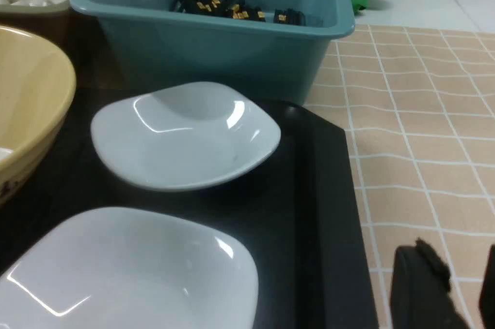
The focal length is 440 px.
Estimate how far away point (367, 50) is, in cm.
53.6
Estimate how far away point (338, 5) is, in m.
0.384
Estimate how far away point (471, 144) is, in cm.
38.9
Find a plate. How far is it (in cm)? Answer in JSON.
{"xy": [182, 137], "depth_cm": 35.7}
